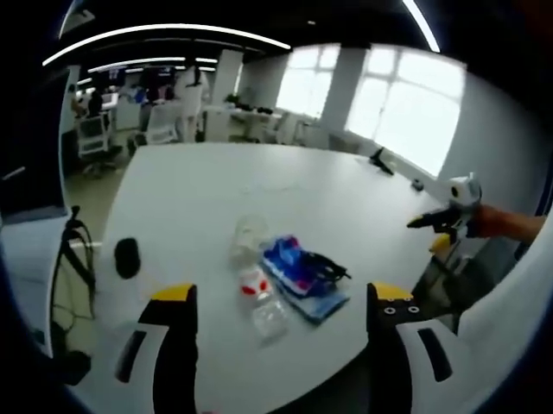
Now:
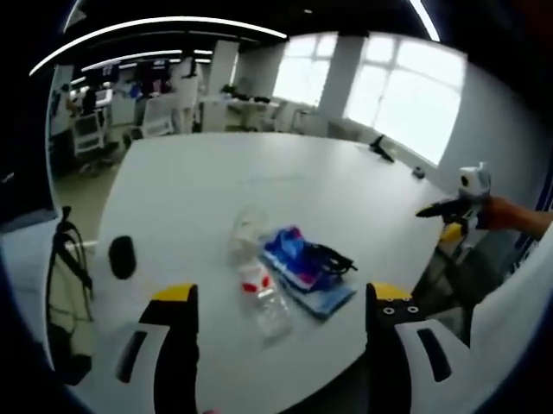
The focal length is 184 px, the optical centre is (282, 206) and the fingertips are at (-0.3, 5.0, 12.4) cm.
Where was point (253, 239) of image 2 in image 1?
[254, 246]
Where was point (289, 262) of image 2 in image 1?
[286, 269]
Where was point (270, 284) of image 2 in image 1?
[268, 288]
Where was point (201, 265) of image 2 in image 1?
[203, 268]
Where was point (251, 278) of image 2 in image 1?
[250, 282]
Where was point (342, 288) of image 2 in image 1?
[336, 295]
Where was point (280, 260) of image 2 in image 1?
[278, 267]
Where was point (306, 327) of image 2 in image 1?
[301, 330]
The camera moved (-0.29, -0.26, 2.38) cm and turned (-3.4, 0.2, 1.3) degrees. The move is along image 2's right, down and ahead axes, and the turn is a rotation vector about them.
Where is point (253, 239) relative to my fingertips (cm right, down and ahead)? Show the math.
Match in image 1: (254, 246)
Lens distortion: small
Without the rotation = (254, 246) rotated by (3.4, -0.2, -1.3) degrees = (254, 235)
Disparity in y = 235 - 239 = -4 px, too small to triangulate
Depth: about 34.7 cm
Right of the camera = (x - centre x) * depth / focal length = (253 - 282) * 34.7 / 184 = -5.5 cm
Down from the camera = (y - centre y) * depth / focal length = (239 - 206) * 34.7 / 184 = 6.2 cm
Offset = (right, down, depth) - fingertips = (-5.5, 6.2, 34.7) - (-0.3, 5.0, 12.4) = (-5.2, 1.2, 22.3) cm
Would closing now pinch that exact spot? no
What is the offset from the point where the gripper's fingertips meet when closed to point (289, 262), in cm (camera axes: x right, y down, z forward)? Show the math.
Match in image 1: (286, 269)
Lens distortion: small
Without the rotation = (286, 269) rotated by (3.4, -0.2, -1.3) degrees = (287, 257)
Disparity in y = 257 - 262 = -5 px, too small to triangulate
Depth: about 34.9 cm
Right of the camera: about 1.3 cm
Down from the camera: about 10.9 cm
Offset = (right, down, depth) - fingertips = (1.3, 10.9, 34.9) - (-0.3, 5.0, 12.4) = (1.6, 5.9, 22.5) cm
Would closing now pinch that exact spot? no
